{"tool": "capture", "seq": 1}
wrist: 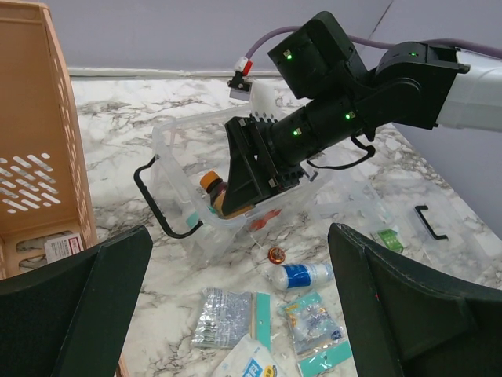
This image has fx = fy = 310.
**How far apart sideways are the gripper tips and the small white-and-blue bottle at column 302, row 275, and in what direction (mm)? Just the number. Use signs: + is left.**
-75

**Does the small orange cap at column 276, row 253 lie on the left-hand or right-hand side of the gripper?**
right

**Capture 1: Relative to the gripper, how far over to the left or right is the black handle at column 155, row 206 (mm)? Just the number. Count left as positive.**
+106

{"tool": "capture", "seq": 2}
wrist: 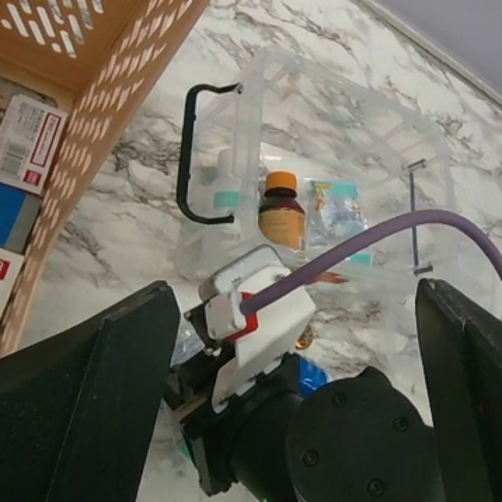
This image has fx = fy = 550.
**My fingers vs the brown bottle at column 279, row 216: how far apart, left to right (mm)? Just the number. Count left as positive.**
+27

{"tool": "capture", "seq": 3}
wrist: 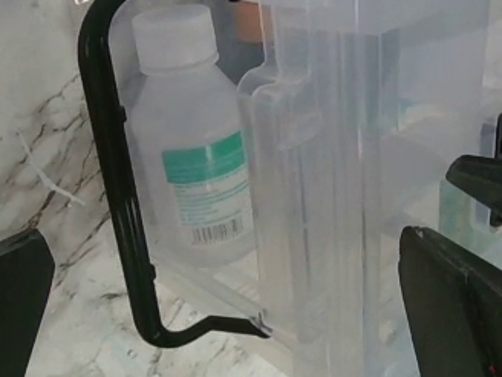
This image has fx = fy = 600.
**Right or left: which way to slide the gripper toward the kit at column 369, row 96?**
right

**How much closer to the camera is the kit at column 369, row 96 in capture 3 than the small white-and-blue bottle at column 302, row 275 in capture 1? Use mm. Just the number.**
291

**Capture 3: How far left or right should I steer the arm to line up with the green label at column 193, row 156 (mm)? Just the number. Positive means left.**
+14

